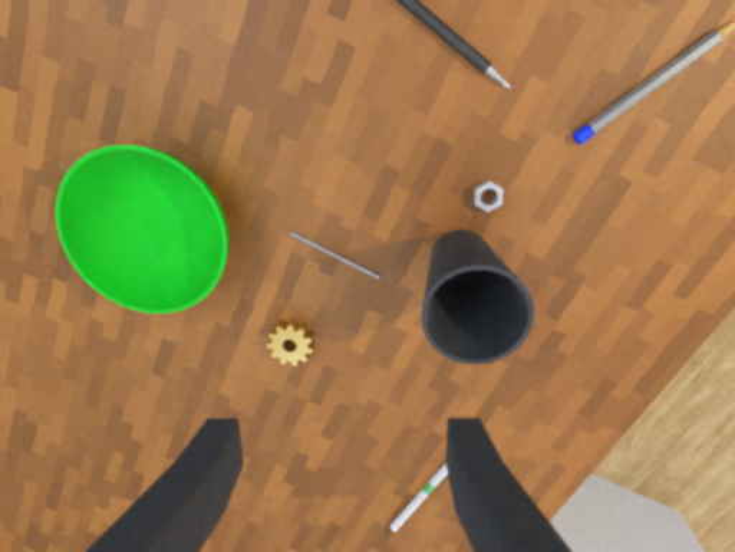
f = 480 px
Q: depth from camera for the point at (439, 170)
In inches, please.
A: It's about 13.9 in away.
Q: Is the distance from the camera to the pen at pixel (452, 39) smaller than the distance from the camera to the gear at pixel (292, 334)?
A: yes
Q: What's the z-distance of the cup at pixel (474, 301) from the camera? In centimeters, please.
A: I'd say 35.3 cm.
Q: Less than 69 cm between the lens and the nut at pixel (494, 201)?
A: yes
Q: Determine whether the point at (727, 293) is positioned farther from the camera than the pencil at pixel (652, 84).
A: yes
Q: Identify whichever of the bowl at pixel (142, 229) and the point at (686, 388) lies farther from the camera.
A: the point at (686, 388)
